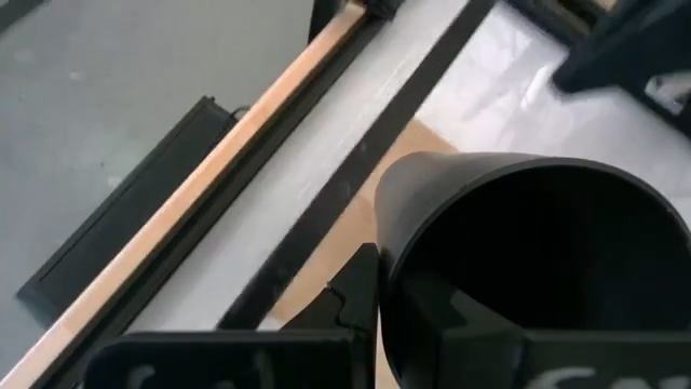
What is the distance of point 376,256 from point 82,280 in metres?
0.65

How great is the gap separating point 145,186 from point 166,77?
0.55m

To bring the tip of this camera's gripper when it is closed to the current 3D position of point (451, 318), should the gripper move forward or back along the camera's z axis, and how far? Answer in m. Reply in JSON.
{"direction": "back", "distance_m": 0.048}

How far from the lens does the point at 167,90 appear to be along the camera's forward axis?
1007 millimetres

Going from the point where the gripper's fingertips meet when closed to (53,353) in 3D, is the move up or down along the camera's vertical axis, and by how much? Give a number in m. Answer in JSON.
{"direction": "down", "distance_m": 0.095}

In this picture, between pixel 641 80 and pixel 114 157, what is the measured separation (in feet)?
3.56

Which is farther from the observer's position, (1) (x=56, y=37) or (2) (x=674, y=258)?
(1) (x=56, y=37)

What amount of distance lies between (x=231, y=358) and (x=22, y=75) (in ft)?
4.31

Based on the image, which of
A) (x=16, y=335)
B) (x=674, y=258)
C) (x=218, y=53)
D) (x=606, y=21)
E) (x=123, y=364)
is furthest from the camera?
(x=218, y=53)

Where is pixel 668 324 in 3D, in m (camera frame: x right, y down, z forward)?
(0.089, 0.035, 0.096)

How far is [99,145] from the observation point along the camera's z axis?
36.66 inches

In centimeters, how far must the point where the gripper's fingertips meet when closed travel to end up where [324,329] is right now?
5.3

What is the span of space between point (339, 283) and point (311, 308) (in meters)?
0.01

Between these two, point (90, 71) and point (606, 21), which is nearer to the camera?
point (606, 21)

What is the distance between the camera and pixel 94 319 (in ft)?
0.87

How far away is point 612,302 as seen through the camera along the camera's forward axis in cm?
11.0

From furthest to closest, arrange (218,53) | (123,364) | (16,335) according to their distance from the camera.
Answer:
1. (218,53)
2. (16,335)
3. (123,364)

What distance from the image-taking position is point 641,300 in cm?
10.2

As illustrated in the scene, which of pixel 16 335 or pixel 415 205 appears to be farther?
pixel 16 335

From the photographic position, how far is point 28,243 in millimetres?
854

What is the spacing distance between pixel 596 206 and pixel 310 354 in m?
0.11

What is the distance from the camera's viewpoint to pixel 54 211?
34.58 inches

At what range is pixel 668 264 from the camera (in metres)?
0.09

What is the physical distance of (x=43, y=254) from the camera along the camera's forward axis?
855 millimetres

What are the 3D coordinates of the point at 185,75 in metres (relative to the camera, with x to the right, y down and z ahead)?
(-0.484, -0.363, 1.029)

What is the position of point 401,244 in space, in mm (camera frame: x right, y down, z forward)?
(13, 11, 85)

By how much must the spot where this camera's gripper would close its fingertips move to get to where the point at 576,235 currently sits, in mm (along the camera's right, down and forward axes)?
(68, -6, 10)
